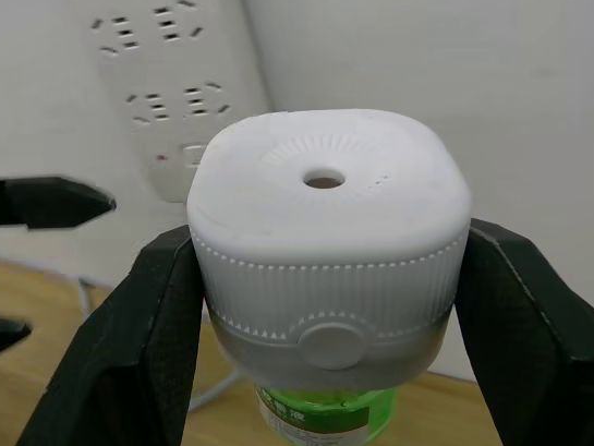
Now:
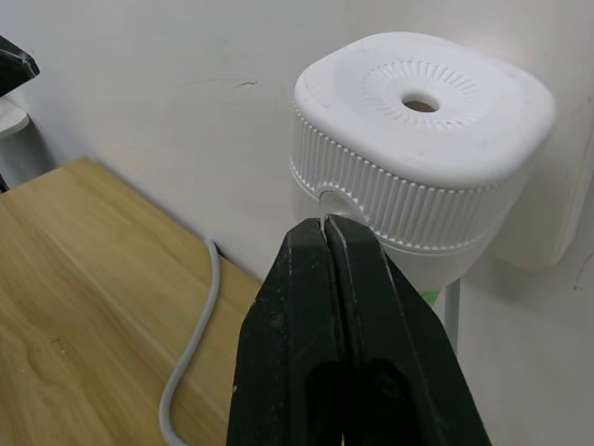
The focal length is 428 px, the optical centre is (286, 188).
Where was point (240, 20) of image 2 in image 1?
[41, 84]
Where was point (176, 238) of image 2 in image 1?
[43, 287]
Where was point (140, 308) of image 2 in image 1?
[21, 355]
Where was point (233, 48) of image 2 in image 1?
[43, 106]
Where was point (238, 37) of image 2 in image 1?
[43, 97]
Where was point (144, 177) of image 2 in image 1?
out of view
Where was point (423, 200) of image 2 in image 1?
moved
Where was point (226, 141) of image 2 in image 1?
hidden
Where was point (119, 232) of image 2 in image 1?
out of view
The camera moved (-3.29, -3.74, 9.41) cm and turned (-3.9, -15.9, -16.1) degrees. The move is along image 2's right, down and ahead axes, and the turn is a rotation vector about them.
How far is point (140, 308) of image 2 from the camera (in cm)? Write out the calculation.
Same point in image 1: (21, 355)
Lens distortion: small
With the camera's turn undone = (21, 355) rotated by (3.9, 15.9, 16.1) degrees = (140, 251)
Parallax in y = 251 - 308 = -57 px
Pixels from centre = 251 - 188 = 63 px
Depth = (focal length * move down - pixels from centre * move ahead) / parallax = (428 * (-3.74) - 63 * 9.41) / (-57) = (-1600.72 - 592.83) / (-57) = -2193.55 / (-57) = 38.5 cm
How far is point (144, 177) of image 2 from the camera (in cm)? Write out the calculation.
Same point in image 1: out of view, so can't triangulate
Depth: about 48.9 cm
